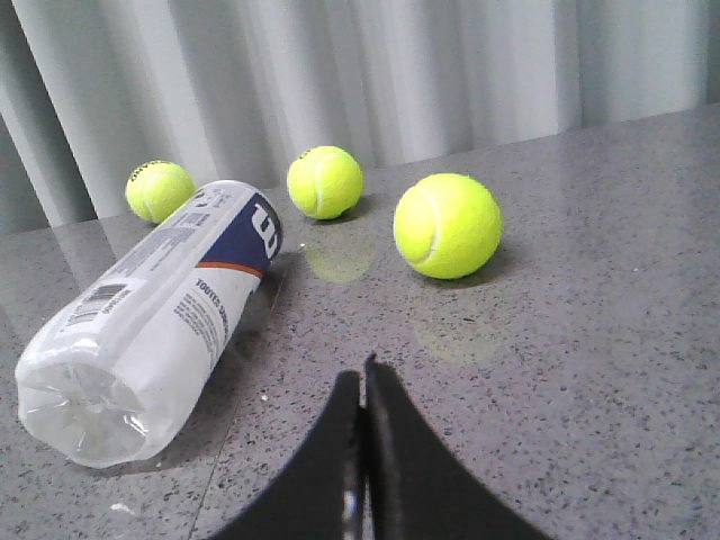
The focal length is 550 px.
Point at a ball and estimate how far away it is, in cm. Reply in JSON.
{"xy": [448, 225], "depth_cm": 31.5}
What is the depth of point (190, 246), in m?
0.304
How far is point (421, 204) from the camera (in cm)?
32.6
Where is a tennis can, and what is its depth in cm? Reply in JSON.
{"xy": [158, 308], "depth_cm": 25.3}
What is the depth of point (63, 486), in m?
0.240
